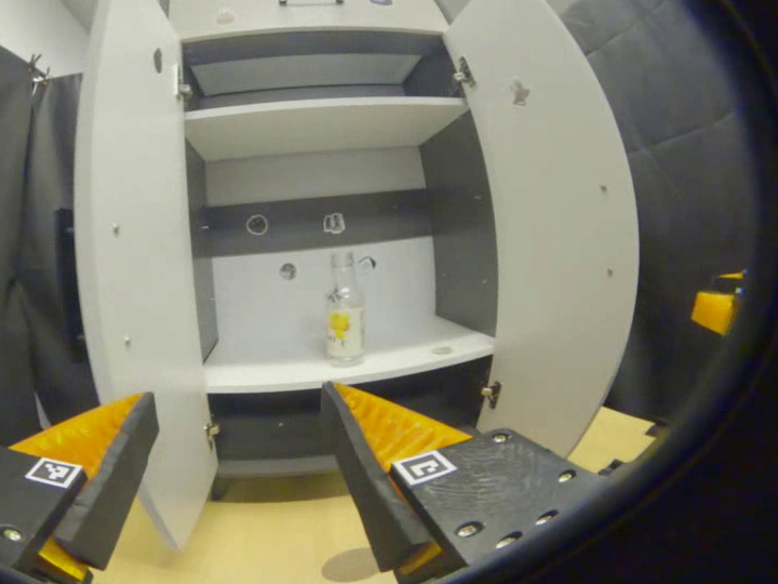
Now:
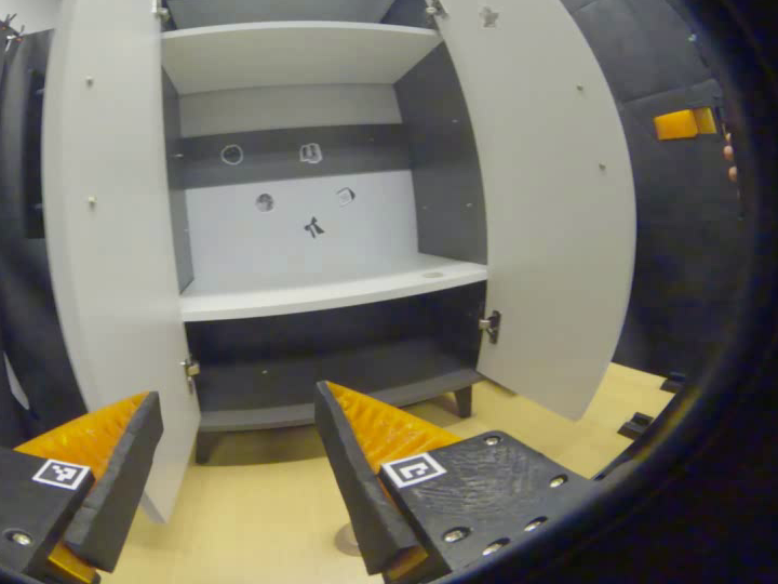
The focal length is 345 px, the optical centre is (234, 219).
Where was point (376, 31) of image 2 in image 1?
[401, 105]
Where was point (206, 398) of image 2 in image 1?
[224, 447]
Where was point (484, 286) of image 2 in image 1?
[489, 360]
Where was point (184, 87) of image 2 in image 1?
[210, 154]
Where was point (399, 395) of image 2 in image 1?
hidden
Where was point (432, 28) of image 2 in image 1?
[459, 97]
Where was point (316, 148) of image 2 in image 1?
[339, 218]
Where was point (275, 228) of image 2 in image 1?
[297, 298]
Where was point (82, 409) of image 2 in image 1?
hidden
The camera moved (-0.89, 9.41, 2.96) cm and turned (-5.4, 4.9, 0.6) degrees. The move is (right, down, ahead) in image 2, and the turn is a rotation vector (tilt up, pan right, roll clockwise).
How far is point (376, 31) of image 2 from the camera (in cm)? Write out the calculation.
Match in image 1: (401, 105)
Lens distortion: too large to triangulate
Depth: about 45.7 cm
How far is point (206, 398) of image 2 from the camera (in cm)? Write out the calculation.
Match in image 1: (224, 447)
Lens distortion: too large to triangulate
Depth: about 50.3 cm
